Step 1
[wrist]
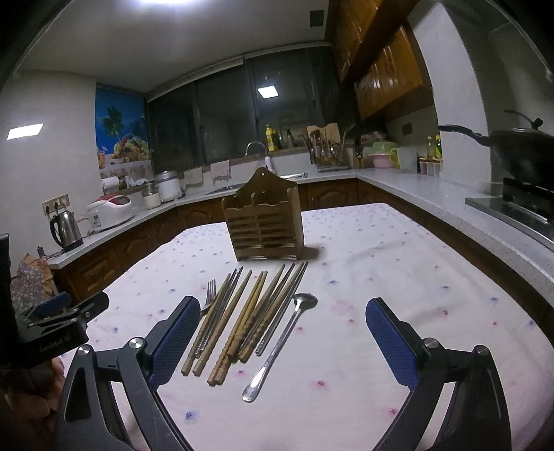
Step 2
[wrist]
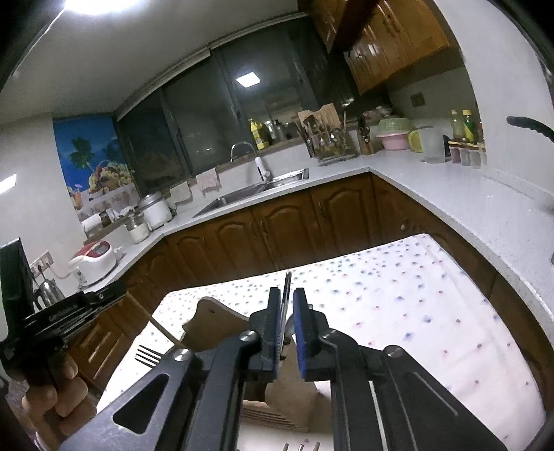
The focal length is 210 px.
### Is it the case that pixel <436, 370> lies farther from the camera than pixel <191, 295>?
No

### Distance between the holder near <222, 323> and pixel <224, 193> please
Close to 1711 millimeters.

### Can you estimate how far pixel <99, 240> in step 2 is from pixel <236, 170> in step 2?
approx 1317 millimeters

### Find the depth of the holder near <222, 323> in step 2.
That's 195 millimeters.

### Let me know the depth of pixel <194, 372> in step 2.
62 millimeters.

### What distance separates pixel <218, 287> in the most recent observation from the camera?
That's 566 millimeters.

